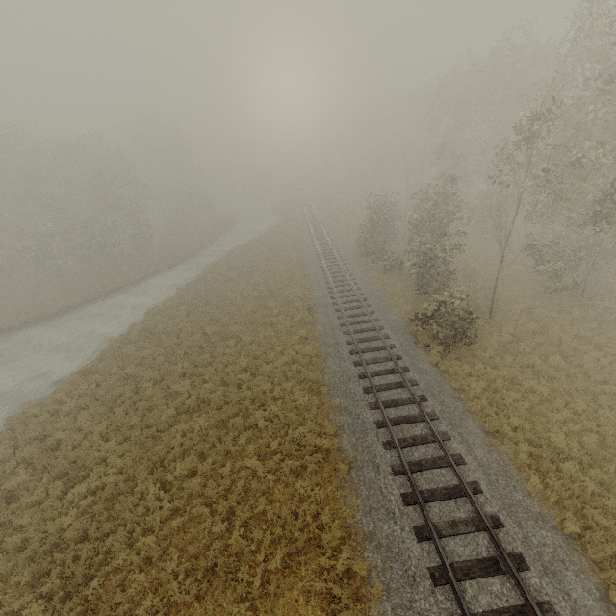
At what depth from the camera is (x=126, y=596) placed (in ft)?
28.3

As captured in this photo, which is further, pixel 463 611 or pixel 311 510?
pixel 311 510

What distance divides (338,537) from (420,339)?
35.6ft

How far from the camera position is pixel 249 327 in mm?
21266

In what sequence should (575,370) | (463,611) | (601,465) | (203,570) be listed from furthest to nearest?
(575,370), (601,465), (203,570), (463,611)

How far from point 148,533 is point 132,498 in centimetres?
145

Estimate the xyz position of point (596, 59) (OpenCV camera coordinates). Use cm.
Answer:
(1238, -1068, 1323)

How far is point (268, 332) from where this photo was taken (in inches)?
779

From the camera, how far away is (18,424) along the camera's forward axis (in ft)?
50.4

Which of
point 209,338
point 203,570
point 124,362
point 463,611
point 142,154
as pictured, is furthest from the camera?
point 142,154

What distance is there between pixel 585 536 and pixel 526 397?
539 centimetres

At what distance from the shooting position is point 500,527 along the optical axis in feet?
28.5

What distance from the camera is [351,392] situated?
1430cm

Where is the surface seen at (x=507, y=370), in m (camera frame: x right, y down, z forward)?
(9.47, 2.94, 14.60)

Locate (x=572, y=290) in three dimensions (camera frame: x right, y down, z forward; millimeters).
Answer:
(17049, -1149, 19875)

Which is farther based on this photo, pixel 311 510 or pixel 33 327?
pixel 33 327

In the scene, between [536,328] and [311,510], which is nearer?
[311,510]

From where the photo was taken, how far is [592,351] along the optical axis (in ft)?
50.0

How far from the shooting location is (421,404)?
41.7 feet

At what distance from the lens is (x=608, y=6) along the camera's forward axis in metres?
13.6
